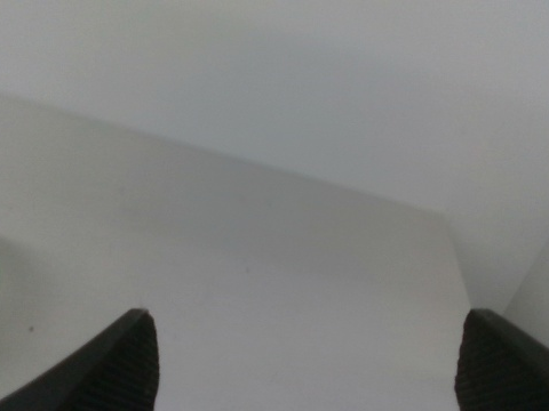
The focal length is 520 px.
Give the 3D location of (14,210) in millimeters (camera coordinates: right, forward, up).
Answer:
(-237, 479, -5)

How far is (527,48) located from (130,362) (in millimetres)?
597

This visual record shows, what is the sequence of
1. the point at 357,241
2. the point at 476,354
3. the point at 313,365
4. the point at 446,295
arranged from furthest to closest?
the point at 357,241
the point at 446,295
the point at 313,365
the point at 476,354

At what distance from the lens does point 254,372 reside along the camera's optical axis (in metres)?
0.392

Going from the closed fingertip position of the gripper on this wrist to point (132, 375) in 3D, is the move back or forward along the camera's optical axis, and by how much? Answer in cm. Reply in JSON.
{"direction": "back", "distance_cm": 2.0}

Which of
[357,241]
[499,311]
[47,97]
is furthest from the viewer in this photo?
[499,311]

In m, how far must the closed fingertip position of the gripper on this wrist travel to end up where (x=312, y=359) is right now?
0.313

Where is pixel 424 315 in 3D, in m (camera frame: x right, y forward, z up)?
(0.144, 0.494, -0.106)

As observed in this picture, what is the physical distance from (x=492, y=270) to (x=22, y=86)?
0.667 m

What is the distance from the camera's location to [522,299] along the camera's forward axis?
71.4 cm

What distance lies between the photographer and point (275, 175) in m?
0.652

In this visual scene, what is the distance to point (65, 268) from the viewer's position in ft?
1.430

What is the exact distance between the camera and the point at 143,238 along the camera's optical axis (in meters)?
0.492

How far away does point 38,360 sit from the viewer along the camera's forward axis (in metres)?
0.359

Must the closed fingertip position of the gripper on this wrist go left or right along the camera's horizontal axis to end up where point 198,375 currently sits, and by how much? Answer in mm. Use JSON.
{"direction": "left", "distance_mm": 64}

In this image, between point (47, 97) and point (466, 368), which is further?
point (47, 97)

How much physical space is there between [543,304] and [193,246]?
0.464m

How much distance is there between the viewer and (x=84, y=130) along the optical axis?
0.624 metres

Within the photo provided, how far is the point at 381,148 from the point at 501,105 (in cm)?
14.6

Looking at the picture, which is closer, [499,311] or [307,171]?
[307,171]

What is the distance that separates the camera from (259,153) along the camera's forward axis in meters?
0.666

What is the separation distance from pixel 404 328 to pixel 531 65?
33.6cm

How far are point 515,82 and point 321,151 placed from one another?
236 mm

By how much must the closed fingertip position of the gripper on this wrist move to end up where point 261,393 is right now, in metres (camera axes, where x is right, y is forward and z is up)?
(-0.019, 0.260, -0.106)

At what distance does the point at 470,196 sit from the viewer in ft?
2.191

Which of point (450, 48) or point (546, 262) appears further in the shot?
point (546, 262)

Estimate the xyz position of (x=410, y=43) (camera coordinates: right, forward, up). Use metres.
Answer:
(0.152, 0.579, 0.182)
